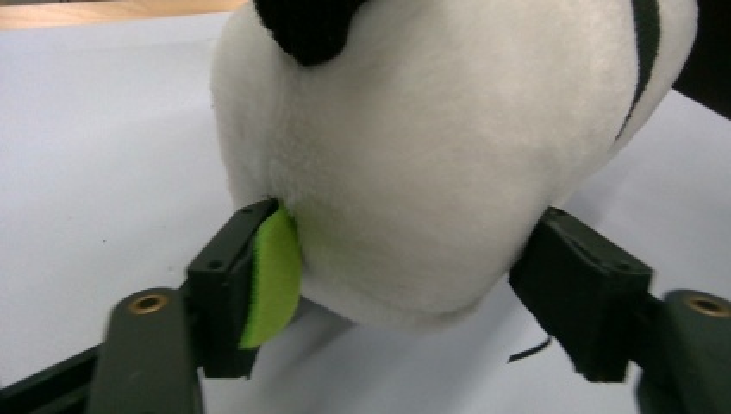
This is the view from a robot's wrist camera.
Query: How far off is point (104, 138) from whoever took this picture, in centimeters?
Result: It's about 17.9 centimeters away.
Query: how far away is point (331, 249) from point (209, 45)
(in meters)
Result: ~0.228 meters
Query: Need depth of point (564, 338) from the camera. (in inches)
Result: Maybe 3.1 inches.
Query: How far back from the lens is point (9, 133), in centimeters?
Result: 16.7 centimeters, roughly.
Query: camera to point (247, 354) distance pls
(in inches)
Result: Close to 3.0 inches.
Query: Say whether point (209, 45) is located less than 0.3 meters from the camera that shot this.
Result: Yes.
